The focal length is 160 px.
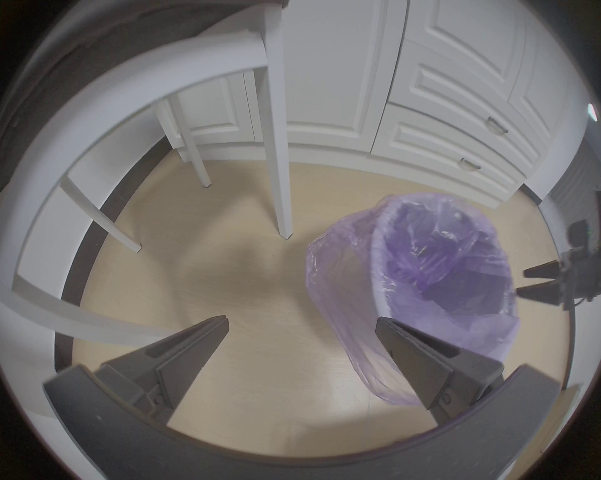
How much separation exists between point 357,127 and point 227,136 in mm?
441

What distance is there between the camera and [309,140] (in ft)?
1.594

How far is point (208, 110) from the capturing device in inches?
15.94

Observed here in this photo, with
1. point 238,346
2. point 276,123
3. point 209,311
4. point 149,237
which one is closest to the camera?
point 276,123

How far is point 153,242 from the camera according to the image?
406mm

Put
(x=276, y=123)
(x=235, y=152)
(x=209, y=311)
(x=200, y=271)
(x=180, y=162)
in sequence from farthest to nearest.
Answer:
(x=180, y=162) → (x=235, y=152) → (x=200, y=271) → (x=209, y=311) → (x=276, y=123)

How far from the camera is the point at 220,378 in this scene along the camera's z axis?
0.817ft

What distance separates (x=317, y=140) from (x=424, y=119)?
348mm

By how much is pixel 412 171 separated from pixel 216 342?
0.720 metres

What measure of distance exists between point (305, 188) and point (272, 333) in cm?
42.1

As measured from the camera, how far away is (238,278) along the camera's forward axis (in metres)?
0.361

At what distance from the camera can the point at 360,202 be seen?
0.484 meters

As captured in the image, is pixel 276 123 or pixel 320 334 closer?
pixel 276 123

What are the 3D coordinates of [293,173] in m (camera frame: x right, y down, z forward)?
(-0.023, -0.238, 0.549)

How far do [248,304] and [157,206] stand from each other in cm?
52.2

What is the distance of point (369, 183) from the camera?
530mm

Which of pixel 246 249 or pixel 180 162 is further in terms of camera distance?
pixel 180 162

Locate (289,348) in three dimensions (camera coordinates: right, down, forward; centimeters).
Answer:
(-2.1, 21.6, 28.9)

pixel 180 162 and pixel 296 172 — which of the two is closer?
pixel 296 172

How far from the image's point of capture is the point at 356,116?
388 mm

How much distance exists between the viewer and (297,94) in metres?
0.360

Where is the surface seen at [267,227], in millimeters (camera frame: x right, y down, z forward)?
(-87, -37, 434)

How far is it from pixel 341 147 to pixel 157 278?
0.689 m
